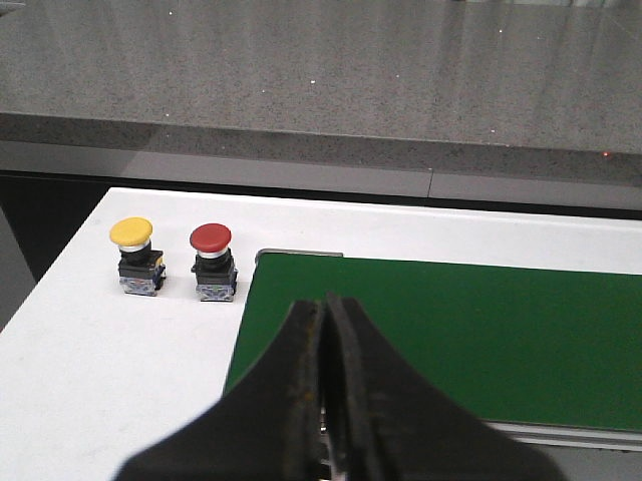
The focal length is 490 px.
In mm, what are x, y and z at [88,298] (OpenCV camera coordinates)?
(-233, 78, 497)

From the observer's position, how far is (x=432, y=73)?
2.412 feet

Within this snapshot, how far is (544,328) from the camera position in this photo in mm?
387

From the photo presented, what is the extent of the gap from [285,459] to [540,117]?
65.3cm

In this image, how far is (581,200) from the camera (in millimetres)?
607

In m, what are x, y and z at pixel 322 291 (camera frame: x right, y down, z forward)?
(0.000, 0.060, 0.416)

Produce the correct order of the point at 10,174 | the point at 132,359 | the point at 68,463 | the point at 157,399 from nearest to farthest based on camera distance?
the point at 68,463 < the point at 157,399 < the point at 132,359 < the point at 10,174

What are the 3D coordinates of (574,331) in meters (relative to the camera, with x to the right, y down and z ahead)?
(0.195, 0.086, 0.386)

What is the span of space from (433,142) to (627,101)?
0.991ft

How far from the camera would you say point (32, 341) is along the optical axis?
45.4 cm

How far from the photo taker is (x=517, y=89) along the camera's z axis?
2.278 feet

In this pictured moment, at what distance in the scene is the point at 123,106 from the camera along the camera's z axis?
0.626 m

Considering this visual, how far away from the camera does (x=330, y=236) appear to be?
1.913 feet

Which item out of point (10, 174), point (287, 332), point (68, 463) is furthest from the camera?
point (10, 174)

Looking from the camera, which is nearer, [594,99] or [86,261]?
[86,261]

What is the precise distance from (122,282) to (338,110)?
12.89 inches

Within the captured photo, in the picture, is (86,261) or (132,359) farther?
(86,261)

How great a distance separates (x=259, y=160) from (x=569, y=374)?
0.408 meters

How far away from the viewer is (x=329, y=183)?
2.067 feet

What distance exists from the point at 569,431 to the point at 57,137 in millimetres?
623

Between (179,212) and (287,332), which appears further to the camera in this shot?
(179,212)

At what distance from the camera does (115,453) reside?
0.375 m

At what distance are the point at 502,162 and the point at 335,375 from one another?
1.742 feet
